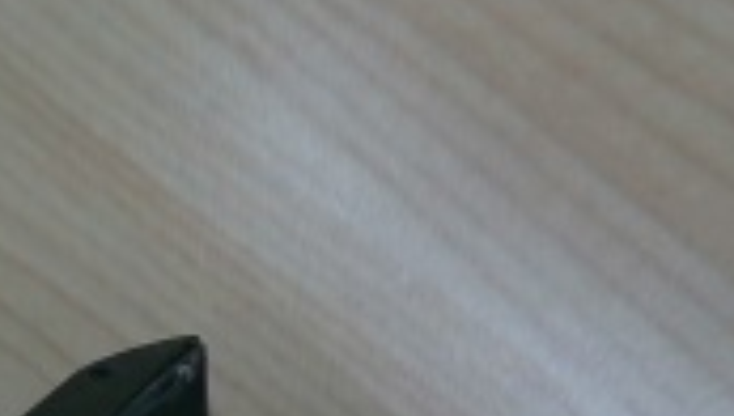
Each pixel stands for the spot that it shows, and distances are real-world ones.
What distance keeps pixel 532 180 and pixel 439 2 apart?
33 mm

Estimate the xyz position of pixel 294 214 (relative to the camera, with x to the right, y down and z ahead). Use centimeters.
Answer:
(-0.9, 0.1, 12.3)

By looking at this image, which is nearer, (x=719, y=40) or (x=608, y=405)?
(x=608, y=405)

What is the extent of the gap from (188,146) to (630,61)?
0.061 meters

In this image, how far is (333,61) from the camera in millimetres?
134

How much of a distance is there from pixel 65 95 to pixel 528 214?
0.217ft

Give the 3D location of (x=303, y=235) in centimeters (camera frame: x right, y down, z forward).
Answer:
(-0.8, 0.4, 12.1)

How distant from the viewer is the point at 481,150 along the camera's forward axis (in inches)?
4.86

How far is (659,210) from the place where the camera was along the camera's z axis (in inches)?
4.53

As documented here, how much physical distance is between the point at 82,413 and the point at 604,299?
62mm

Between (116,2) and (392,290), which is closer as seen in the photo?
(392,290)

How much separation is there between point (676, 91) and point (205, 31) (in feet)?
0.219

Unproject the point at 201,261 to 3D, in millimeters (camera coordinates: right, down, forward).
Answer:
(-20, 7, 121)

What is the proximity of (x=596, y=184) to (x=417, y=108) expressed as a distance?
1.05 inches

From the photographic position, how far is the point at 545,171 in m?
0.120

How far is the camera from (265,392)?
4.37 inches

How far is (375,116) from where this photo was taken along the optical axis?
0.128 metres

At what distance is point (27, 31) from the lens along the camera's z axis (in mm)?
144

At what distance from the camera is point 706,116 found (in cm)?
12.1

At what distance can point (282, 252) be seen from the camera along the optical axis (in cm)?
12.0
